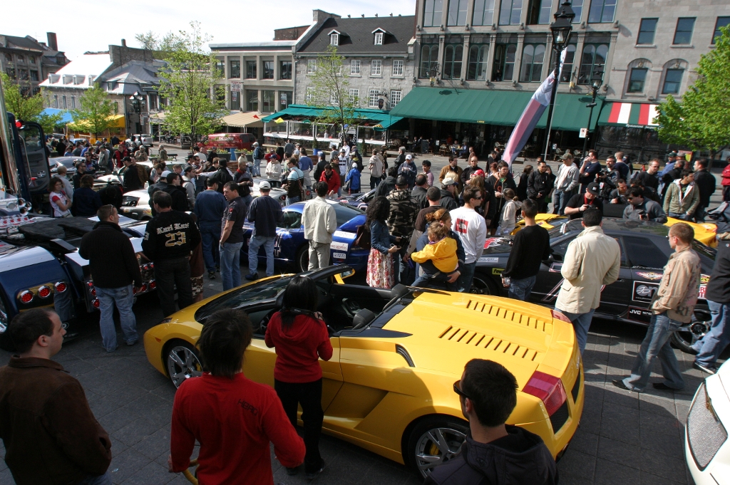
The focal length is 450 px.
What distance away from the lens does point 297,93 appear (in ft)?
136

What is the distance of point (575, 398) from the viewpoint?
3.30 m

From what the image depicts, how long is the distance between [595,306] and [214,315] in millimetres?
3971

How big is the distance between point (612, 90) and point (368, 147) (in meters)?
16.5

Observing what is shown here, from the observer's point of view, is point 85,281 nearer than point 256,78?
Yes

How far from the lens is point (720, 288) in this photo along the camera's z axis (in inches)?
186

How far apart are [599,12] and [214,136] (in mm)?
27796

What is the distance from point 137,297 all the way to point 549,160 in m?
28.4

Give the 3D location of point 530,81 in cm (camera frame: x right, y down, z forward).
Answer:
(1134, -1108, 3080)

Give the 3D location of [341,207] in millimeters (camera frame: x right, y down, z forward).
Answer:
(-439, -641, 8227)

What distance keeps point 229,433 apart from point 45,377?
0.95 meters

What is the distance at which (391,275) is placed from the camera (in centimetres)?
616

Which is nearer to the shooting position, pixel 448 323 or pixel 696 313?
pixel 448 323

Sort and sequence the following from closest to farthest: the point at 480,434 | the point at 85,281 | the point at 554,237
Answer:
1. the point at 480,434
2. the point at 85,281
3. the point at 554,237

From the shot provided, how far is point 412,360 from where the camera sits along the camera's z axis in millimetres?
3201

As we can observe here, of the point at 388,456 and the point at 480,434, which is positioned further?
the point at 388,456

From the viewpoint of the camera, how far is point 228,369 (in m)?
2.08

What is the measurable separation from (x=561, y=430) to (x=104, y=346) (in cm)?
485

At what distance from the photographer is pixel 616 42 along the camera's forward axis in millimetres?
27750

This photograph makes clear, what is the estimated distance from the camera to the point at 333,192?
12695 millimetres

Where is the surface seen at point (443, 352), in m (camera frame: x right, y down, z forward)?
(0.57, 0.80, 3.24)

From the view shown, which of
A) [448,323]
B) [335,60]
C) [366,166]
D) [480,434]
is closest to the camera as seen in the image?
[480,434]

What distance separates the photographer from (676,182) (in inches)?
404
